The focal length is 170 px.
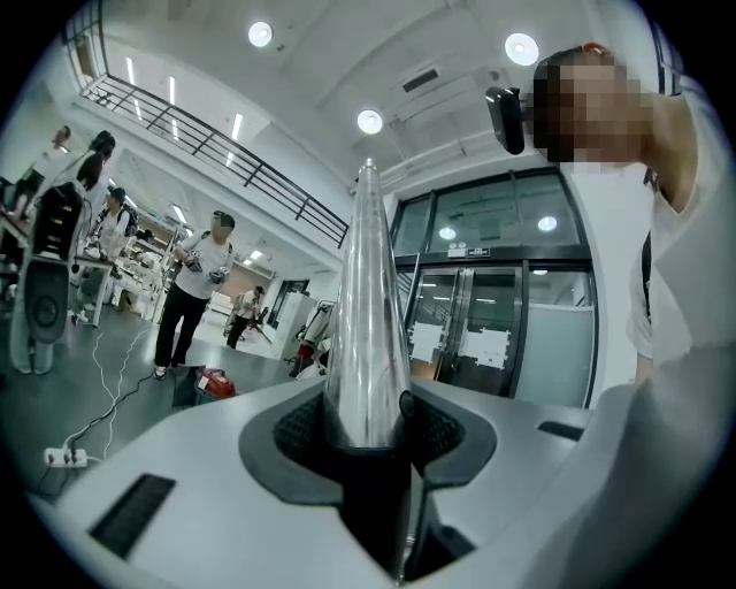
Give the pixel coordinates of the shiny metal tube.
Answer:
(368, 311)

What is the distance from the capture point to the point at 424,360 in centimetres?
250.0

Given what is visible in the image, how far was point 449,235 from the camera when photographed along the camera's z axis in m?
3.144

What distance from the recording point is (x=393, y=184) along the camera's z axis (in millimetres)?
4026

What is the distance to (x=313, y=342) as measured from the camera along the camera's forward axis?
3192 mm

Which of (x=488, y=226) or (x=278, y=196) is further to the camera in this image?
(x=278, y=196)

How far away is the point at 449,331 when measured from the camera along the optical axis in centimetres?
241.6

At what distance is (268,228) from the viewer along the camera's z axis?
10.490 ft

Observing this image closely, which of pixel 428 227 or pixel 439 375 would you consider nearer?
pixel 439 375

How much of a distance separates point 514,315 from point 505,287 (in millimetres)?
429

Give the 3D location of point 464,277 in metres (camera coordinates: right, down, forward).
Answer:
(1.520, -0.230, 2.529)

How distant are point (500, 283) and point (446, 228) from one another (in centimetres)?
164.2

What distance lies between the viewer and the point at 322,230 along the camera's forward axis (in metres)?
4.189

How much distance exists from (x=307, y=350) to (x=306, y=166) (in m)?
4.508

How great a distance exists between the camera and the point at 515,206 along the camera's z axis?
7.675ft

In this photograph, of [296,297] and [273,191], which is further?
[296,297]

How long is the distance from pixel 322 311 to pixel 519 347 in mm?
3272

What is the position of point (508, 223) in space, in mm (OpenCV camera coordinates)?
(2398, -1164, 2365)
